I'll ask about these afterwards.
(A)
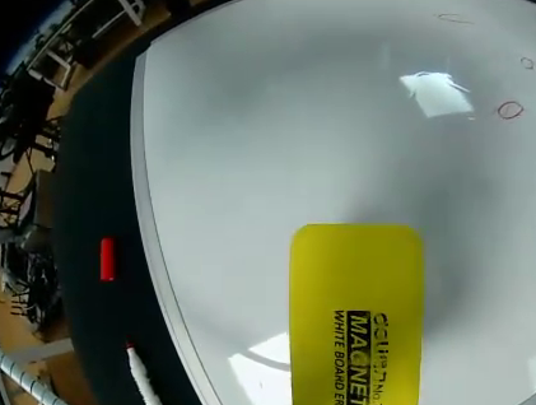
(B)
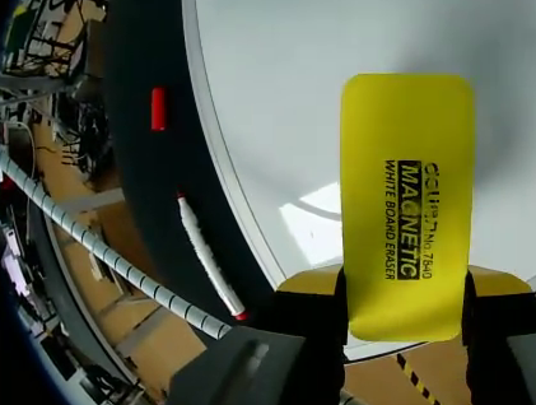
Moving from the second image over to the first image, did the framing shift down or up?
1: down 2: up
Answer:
2
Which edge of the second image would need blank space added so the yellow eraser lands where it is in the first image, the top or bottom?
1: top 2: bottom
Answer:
1
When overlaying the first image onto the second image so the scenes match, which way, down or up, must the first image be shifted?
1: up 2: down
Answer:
1
